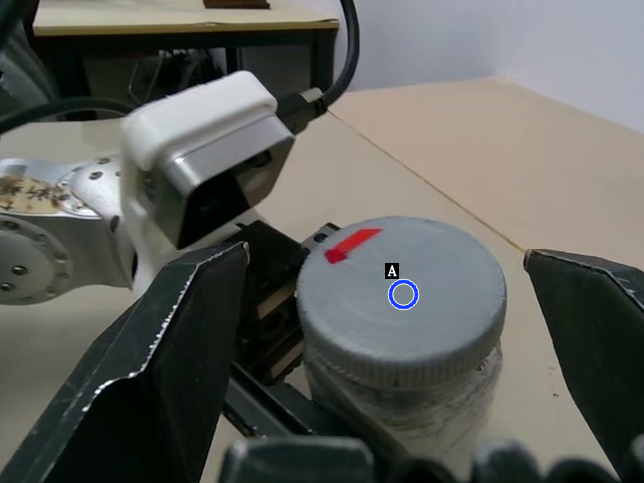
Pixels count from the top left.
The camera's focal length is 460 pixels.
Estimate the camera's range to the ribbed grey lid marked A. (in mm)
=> 104 mm from the camera.
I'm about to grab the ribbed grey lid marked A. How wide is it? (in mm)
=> Best guess: 47 mm.
